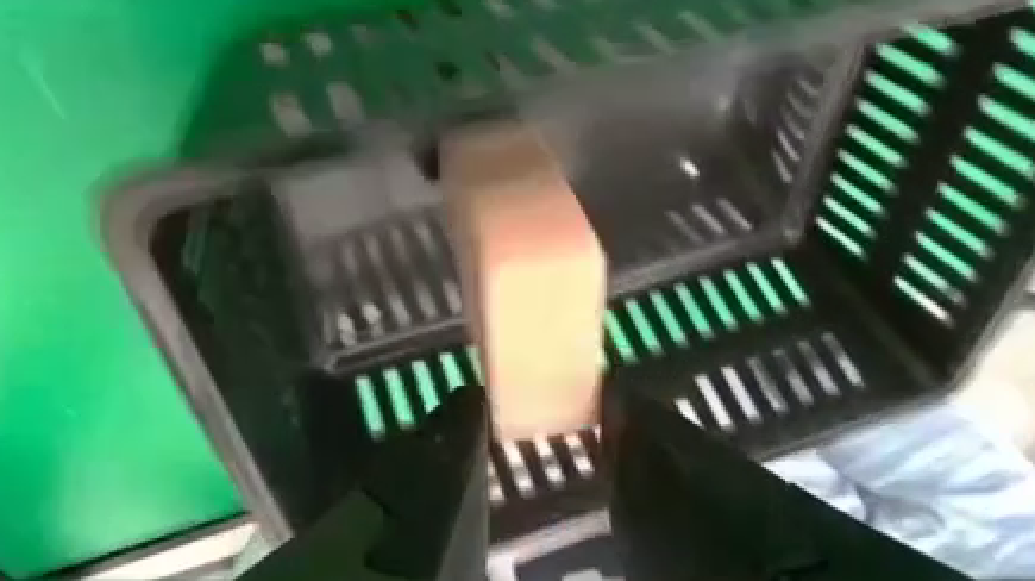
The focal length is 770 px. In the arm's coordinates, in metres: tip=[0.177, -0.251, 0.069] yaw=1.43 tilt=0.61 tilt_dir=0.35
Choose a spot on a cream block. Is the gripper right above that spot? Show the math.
Cream block: pixel (519, 282)
Spot straight below the gripper: (539, 422)
Gap right in the image ~ -0.002 m
Gap up in the image ~ 0.026 m
Image right, in the arm's axes = (cos(yaw), sin(yaw)) = (cos(1.43), sin(1.43)) = (0.140, 0.990)
Image up, in the arm's axes = (-sin(yaw), cos(yaw)) = (-0.990, 0.140)
Move = gap right * image right + gap up * image up = -0.002 * (0.140, 0.990) + 0.026 * (-0.990, 0.140) = (-0.026, 0.002) m
New position = tip + move = (0.177, -0.251) + (-0.026, 0.002) = (0.151, -0.249) m
Length of the move = sqrt((-0.026)**2 + 0.002**2) = 0.026 m
Lined up (within 0.02 m)? 0.026 >= 0.02, so no
